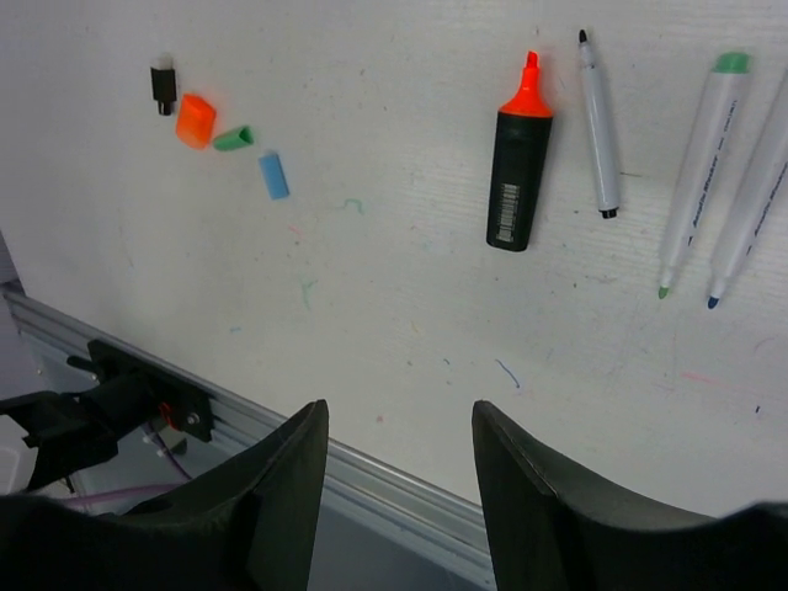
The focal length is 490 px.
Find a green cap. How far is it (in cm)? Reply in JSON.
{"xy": [734, 62], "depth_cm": 19.4}
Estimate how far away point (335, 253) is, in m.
0.349
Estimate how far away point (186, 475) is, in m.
0.620
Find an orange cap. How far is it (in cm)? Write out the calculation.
Position in the image: (198, 116)
Endpoints: (190, 146), (201, 98)
Size in pixels = sqrt((201 - 190)^2 + (146 - 98)^2) = 49 px
Physical size: about 3.5 cm
Depth = focal length * physical size / size in pixels = 490 * 3.5 / 49 = 35.0 cm
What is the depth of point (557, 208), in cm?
26.0
